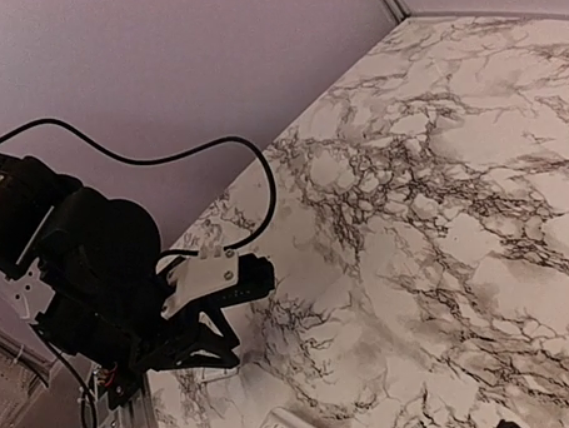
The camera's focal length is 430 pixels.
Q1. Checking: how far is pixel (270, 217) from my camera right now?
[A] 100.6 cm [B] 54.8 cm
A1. B

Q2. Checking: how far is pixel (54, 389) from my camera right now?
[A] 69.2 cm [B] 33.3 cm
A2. A

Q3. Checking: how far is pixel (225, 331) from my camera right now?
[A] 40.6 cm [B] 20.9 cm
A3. A

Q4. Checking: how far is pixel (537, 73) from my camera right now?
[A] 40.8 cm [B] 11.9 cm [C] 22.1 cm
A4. A

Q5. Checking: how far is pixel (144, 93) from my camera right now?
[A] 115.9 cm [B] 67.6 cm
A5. B

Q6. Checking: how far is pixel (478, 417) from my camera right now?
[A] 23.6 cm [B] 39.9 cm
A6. A

